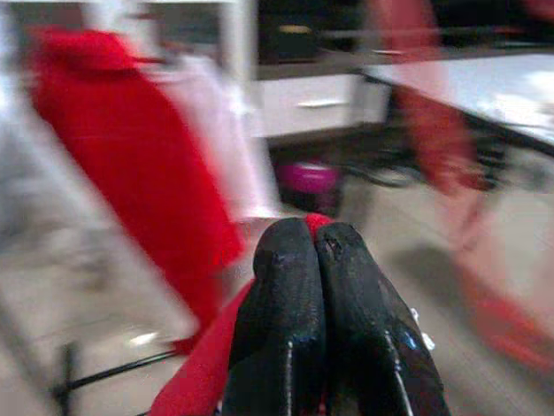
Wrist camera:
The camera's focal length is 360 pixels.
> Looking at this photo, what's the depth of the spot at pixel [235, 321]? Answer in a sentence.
It's 6.4 centimeters away.
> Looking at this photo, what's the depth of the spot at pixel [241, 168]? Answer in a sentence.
It's 50.9 centimeters away.
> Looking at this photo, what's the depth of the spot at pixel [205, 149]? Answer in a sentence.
It's 51.1 centimeters away.
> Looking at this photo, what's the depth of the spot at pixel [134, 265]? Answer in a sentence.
It's 48.7 centimeters away.
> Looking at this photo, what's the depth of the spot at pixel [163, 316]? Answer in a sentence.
It's 55.3 centimeters away.
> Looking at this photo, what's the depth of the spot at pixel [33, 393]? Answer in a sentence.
It's 83.8 centimeters away.
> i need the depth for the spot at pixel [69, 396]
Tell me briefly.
Maybe 82.1 centimeters.
